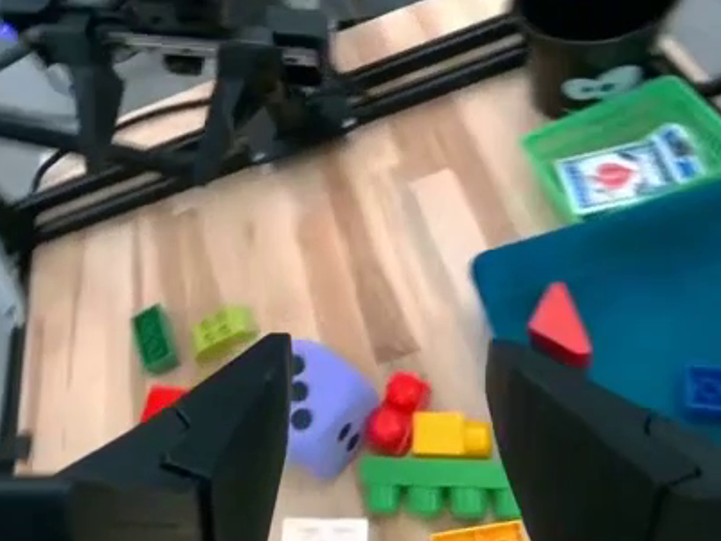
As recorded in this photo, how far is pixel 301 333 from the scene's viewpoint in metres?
0.550

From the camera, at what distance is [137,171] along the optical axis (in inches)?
27.36

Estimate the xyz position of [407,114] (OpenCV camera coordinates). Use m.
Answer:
(0.052, -0.179, 0.666)

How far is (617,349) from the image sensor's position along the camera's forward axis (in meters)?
0.478

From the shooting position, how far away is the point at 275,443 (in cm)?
9.0

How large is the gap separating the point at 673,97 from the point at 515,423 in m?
0.547

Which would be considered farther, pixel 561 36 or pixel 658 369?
pixel 561 36

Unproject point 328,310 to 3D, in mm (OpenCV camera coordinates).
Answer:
(-32, 37, 556)

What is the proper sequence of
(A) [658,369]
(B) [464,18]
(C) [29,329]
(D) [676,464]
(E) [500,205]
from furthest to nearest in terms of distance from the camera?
1. (B) [464,18]
2. (C) [29,329]
3. (E) [500,205]
4. (A) [658,369]
5. (D) [676,464]

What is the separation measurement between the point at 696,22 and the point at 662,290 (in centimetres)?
167.9

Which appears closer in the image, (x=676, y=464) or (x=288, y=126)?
(x=676, y=464)

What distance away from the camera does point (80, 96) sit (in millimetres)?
310

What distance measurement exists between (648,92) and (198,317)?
0.480 m

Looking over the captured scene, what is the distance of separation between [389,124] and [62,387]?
44.7 cm

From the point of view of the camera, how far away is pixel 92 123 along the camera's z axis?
0.312 metres

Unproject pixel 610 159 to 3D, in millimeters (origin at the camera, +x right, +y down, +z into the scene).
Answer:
(230, -103, 546)

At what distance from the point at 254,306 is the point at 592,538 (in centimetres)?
52.3

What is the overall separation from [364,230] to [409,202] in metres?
0.055

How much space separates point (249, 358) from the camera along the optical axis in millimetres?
92

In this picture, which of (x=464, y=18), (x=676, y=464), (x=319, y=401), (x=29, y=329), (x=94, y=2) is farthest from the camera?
(x=464, y=18)

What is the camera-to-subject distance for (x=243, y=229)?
2.074 feet

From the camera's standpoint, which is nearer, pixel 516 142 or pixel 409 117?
pixel 516 142

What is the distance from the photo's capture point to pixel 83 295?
63.4 centimetres
